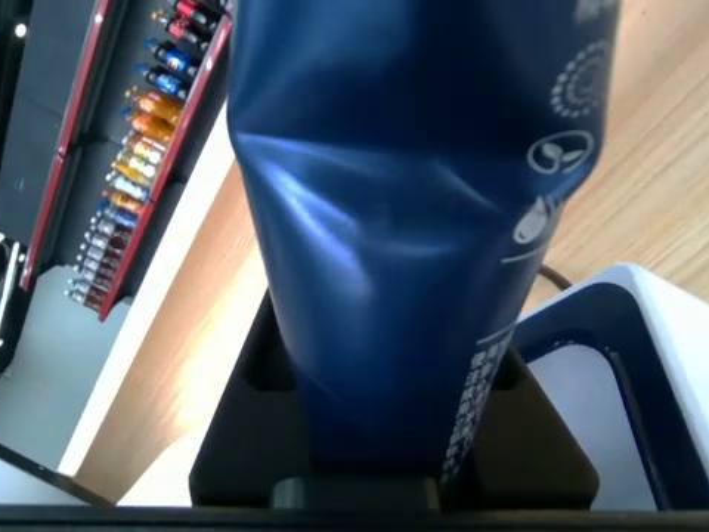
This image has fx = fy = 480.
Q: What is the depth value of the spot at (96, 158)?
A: 1898 millimeters.
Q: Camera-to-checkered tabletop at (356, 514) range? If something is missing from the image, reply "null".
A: null
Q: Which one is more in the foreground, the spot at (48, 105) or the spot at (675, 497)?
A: The closer one is the spot at (675, 497).
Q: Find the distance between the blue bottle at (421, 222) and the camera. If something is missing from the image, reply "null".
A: Its depth is about 50 millimeters.
